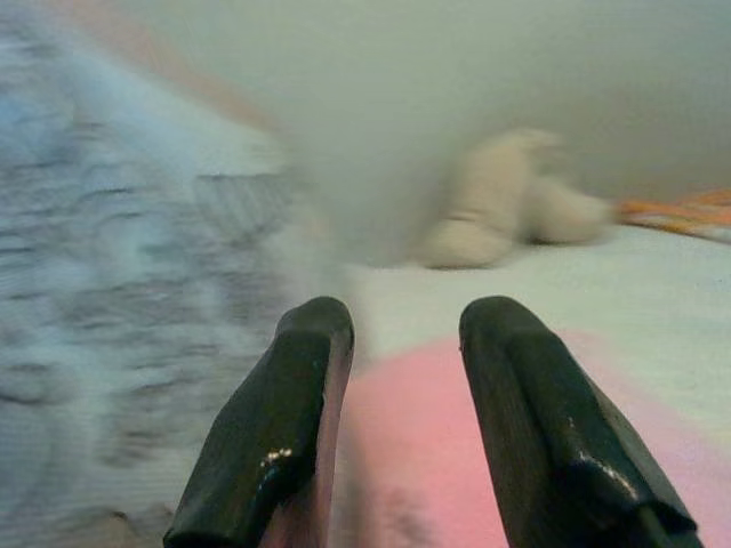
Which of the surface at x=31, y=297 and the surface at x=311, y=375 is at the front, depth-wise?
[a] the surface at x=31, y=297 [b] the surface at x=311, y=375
[b] the surface at x=311, y=375

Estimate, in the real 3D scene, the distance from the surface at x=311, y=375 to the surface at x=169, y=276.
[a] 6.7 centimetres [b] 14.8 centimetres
[b] 14.8 centimetres

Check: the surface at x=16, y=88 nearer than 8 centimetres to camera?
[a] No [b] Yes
[a] No

